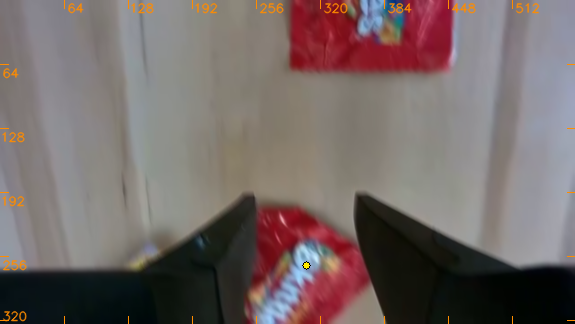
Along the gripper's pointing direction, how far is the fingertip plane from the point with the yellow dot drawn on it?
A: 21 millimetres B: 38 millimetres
A: 21 millimetres
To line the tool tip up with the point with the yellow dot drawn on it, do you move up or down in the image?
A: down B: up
A: down
